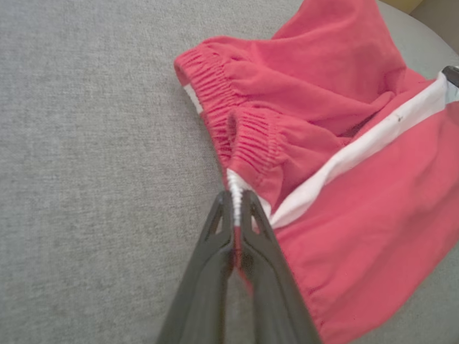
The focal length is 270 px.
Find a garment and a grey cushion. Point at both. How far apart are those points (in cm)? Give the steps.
Garment: at (378, 212), depth ≈ 12.6 cm
Grey cushion: at (49, 170), depth ≈ 11.2 cm
Offset across the image ≈ 14.6 cm
Depth offset = 12.6 − 11.2 = 1.4 cm
Distance = √(offset across the image² + depth offset²) = √(14.6² + 1.4²) = 14.7 cm
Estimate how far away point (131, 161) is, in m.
0.129
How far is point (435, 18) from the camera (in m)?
0.658
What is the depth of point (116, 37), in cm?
15.4
